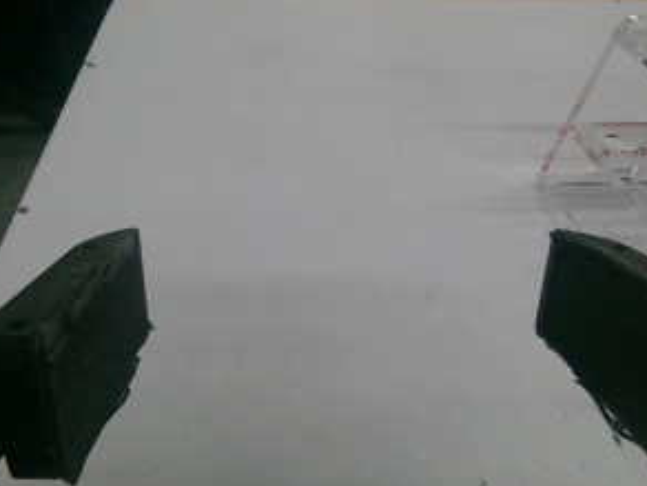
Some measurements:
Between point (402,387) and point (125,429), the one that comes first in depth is point (125,429).
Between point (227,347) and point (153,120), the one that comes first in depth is point (227,347).
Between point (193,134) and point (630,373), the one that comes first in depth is point (630,373).
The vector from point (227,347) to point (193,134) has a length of twelve centimetres.
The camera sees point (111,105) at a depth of twenty-four centimetres.
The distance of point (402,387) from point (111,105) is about twenty centimetres.
